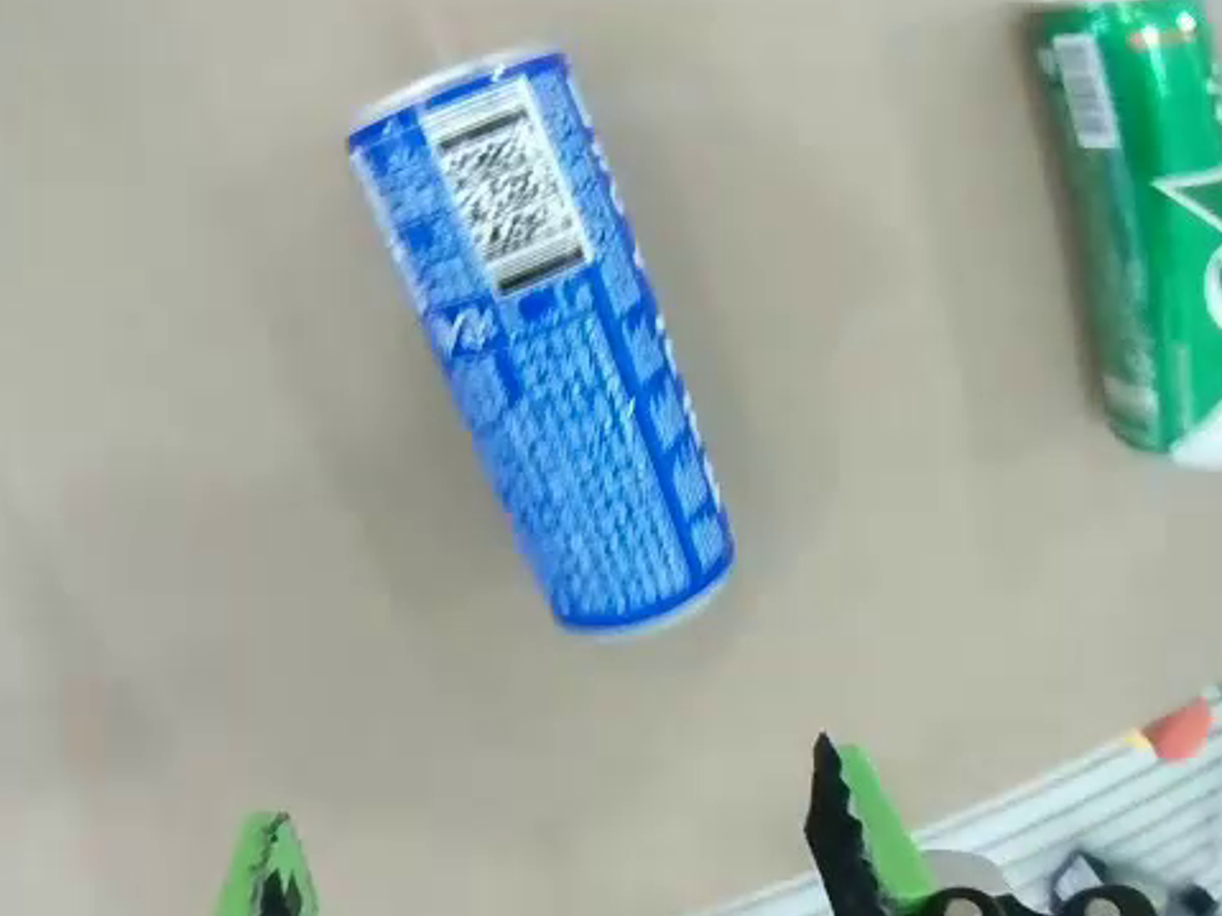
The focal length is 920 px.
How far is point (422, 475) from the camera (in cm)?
26.1
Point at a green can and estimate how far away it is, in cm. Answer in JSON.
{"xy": [1128, 57], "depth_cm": 17.2}
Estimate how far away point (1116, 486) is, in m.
0.268
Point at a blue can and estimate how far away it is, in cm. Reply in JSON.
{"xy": [480, 164], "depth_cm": 17.5}
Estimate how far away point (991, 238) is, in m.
0.234
